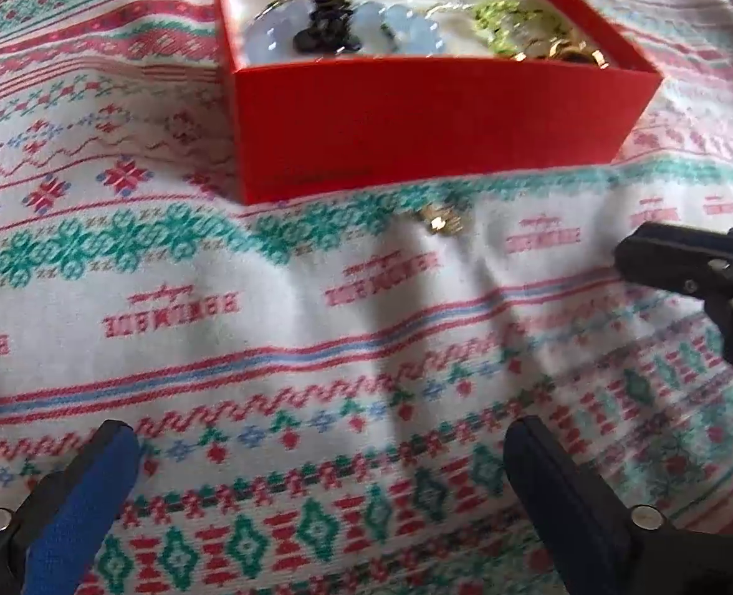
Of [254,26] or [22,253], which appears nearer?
[22,253]

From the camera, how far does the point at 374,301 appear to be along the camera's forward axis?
14.7 centimetres

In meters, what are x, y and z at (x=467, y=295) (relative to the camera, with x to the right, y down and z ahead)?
(0.034, -0.001, 0.150)

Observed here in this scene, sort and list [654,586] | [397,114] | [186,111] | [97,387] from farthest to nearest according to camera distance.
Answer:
[186,111]
[397,114]
[97,387]
[654,586]

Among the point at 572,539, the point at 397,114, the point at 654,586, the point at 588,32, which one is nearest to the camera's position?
the point at 654,586

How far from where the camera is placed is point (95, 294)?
0.12 metres

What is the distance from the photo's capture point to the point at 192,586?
0.09 meters

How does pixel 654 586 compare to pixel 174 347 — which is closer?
pixel 654 586

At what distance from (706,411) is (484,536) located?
3.98 inches

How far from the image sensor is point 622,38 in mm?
166

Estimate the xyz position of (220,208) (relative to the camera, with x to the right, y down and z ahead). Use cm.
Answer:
(-4.8, -3.0, 14.5)

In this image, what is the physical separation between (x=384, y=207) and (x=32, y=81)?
16.4cm

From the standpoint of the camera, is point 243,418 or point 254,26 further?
point 254,26

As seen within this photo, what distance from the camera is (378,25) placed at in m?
0.16

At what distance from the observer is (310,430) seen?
119 mm

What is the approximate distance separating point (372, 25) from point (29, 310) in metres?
0.16

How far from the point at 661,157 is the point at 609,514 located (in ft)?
0.68

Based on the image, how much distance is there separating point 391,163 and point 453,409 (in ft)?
0.28

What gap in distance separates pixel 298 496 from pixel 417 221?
0.10m

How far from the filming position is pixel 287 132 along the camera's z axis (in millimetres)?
132

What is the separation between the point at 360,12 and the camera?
160 millimetres

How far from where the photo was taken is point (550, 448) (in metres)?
0.09

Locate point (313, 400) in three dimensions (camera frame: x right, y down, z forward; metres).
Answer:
(-0.014, 0.029, 0.124)
